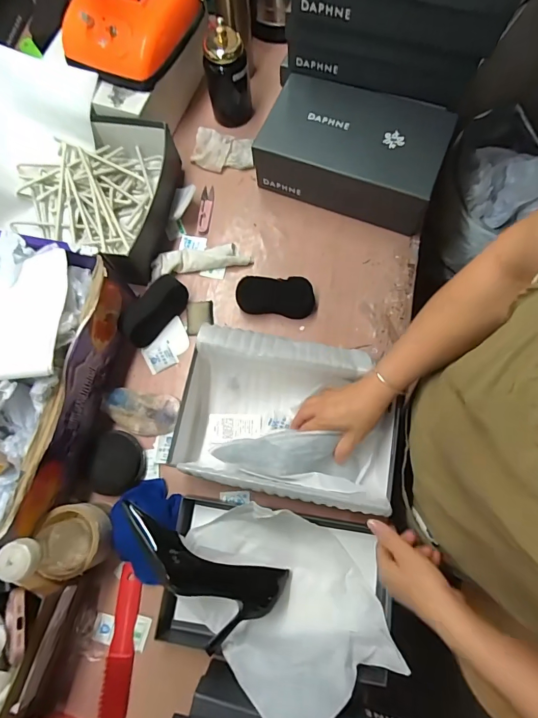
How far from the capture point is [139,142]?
695 millimetres

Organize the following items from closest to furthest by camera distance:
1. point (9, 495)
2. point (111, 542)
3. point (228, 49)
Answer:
point (9, 495), point (111, 542), point (228, 49)

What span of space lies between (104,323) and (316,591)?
19.32 inches

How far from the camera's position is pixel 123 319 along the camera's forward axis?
2.006 ft

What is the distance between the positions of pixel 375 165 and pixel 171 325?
16.39 inches

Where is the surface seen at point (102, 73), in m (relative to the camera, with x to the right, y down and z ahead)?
(-0.278, -0.475, 0.647)

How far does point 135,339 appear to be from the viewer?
62.9 centimetres

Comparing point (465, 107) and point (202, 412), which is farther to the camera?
point (465, 107)

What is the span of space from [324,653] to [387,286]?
1.763ft

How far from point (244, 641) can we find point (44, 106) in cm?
87.9

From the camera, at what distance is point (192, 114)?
0.761 metres

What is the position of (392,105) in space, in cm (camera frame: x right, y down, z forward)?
(20.4, -41.8, 64.1)

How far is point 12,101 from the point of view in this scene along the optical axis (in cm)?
64.9

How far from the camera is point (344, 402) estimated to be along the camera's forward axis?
0.508 m

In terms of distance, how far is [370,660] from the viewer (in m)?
0.493

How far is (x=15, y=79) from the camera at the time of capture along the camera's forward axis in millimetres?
645

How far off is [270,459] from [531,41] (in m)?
0.941

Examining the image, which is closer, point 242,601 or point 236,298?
point 242,601

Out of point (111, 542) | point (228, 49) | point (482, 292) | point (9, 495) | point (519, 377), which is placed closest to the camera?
point (519, 377)

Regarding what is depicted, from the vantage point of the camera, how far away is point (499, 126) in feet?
2.919

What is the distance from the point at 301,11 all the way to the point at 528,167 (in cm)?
50.7

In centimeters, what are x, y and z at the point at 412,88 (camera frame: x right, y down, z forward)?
(23.0, -43.2, 62.2)

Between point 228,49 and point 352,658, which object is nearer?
point 352,658
